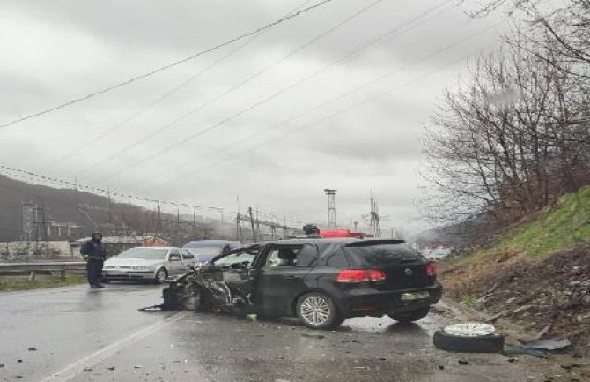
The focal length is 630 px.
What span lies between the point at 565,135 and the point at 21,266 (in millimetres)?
21627

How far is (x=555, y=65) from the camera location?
33.8 ft

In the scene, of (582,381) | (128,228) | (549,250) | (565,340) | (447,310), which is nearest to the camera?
(582,381)

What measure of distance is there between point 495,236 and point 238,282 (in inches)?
659

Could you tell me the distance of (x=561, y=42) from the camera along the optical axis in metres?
11.1

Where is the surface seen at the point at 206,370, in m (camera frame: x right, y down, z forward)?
(-0.94, 1.92, 6.71)

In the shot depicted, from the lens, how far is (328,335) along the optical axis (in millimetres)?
9328

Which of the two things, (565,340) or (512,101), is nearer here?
(565,340)

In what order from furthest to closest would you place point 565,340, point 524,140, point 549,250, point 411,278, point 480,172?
1. point 480,172
2. point 524,140
3. point 549,250
4. point 411,278
5. point 565,340

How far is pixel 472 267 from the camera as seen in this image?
64.6 ft

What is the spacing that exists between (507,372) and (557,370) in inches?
22.6

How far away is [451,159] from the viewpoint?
2962 cm

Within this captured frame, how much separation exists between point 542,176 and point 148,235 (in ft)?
190

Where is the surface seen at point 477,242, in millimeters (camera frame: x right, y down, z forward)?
(8600, 2404, 29609)

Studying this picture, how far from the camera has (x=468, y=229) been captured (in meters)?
31.4

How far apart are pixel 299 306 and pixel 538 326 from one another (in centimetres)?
365

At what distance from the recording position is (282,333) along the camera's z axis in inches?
378

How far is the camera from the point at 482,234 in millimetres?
30609

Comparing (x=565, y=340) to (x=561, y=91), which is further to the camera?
(x=561, y=91)

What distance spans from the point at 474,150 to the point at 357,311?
20.6 metres

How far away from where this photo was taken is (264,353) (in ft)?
25.6

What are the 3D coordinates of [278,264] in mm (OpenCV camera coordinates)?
(-282, 1266, 10898)

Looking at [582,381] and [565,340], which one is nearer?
[582,381]
